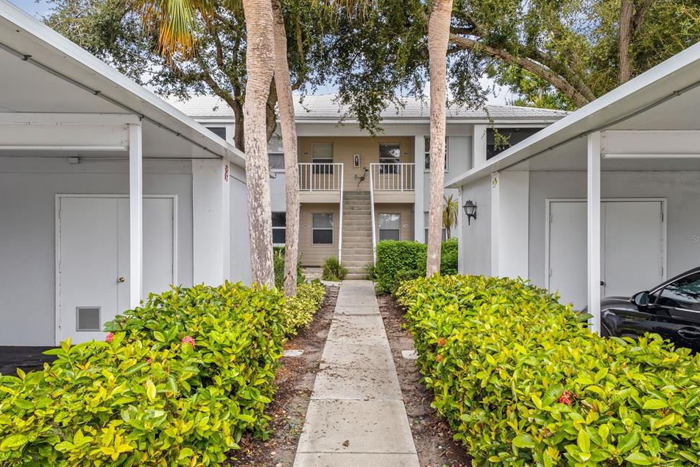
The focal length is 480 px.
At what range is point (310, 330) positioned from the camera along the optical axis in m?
8.15

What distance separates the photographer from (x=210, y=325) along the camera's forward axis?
137 inches

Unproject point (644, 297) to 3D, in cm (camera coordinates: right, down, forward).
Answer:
(304, 66, 485)

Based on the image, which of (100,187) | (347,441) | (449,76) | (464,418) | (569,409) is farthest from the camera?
(449,76)

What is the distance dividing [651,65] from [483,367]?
1192 centimetres

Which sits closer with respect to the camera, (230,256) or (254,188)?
(254,188)

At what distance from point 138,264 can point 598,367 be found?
4.38 m

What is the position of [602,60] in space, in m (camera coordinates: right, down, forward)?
(6.89, -4.73, 12.94)

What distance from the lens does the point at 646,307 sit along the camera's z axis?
4857 mm

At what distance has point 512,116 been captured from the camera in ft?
54.4

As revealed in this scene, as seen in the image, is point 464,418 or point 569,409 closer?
point 569,409

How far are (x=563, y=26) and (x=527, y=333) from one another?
37.1 ft

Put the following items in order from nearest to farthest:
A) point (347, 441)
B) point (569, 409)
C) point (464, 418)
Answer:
point (569, 409)
point (464, 418)
point (347, 441)

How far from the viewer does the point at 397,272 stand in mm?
12270

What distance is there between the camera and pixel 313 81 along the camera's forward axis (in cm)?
1283

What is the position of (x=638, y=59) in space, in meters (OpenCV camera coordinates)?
(7.09, -4.28, 11.63)

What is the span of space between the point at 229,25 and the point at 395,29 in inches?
153

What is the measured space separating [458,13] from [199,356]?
10984mm

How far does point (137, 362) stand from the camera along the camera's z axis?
269cm

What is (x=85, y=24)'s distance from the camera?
435 inches

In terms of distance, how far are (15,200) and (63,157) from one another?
3.17ft

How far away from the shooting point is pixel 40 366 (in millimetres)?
6096

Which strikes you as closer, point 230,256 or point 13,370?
point 13,370
